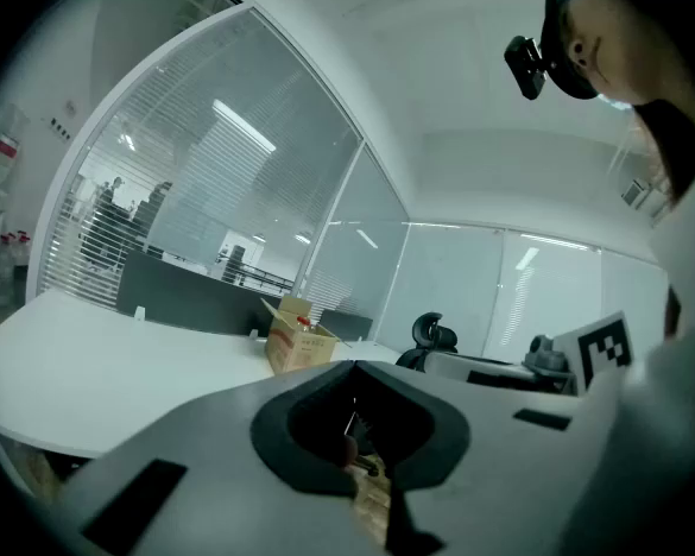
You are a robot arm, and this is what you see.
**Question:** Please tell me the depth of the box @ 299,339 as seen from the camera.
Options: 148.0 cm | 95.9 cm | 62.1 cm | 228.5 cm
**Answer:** 62.1 cm

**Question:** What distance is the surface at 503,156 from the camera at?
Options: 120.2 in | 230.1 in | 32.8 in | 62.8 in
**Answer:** 62.8 in

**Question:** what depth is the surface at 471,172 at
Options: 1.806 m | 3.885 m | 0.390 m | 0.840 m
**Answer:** 1.806 m

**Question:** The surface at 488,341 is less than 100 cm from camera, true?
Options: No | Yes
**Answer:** No

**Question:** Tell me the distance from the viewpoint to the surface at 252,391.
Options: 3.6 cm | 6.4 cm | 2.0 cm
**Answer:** 6.4 cm

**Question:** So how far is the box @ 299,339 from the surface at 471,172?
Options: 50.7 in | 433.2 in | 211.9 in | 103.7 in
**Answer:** 103.7 in

